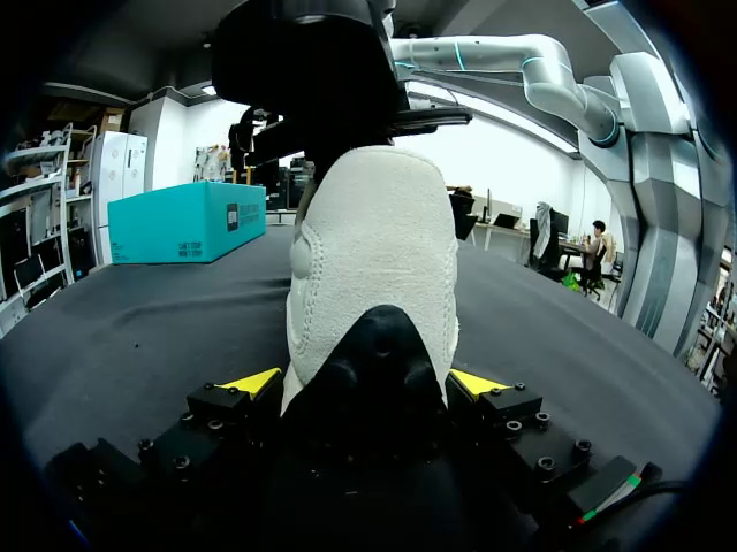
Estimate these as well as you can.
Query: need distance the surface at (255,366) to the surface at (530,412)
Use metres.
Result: roughly 0.15 metres
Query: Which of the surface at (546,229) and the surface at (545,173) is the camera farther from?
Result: the surface at (545,173)
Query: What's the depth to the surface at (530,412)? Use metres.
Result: roughly 0.06 metres
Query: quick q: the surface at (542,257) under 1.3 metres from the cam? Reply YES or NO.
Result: NO
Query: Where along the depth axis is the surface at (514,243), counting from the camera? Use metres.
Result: roughly 3.28 metres
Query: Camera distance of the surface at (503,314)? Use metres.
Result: roughly 0.24 metres
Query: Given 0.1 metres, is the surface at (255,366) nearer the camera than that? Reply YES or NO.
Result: NO
